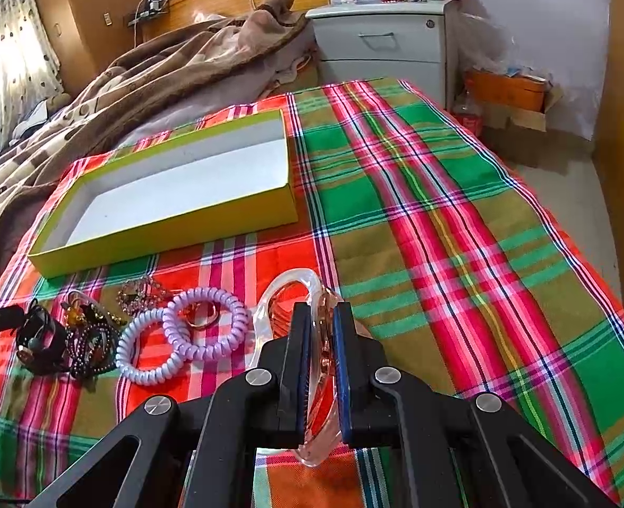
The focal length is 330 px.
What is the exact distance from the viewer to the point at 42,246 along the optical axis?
0.256m

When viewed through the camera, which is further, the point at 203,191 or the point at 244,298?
the point at 203,191

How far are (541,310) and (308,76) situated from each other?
0.954 meters

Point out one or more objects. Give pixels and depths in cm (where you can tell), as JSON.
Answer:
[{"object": "blue coil band", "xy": [147, 352]}, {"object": "shallow yellow-green box", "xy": [152, 236], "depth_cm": 23.3}, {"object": "plaid cloth", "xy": [453, 246], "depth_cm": 19.8}, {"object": "lilac coil band", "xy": [207, 326]}, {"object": "grey nightstand", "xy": [384, 40], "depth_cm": 73.1}, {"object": "black cord necklace", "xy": [38, 342]}]

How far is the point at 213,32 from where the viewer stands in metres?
1.015

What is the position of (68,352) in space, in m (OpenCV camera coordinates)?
(-0.177, 0.076, 0.181)

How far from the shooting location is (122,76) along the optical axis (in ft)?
3.454

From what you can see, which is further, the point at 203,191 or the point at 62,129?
the point at 62,129

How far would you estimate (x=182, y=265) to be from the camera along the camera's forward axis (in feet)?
0.761

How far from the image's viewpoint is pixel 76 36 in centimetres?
127.3

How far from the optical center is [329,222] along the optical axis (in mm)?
234

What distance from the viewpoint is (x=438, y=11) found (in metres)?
0.604

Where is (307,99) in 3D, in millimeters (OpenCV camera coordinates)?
(-7, -205, 400)

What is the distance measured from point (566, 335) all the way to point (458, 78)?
1.031 meters

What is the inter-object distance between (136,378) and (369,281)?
153 millimetres

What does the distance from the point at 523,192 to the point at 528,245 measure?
0.055 m

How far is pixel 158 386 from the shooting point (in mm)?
166

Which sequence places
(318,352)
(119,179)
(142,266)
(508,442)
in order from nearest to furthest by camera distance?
1. (508,442)
2. (318,352)
3. (142,266)
4. (119,179)
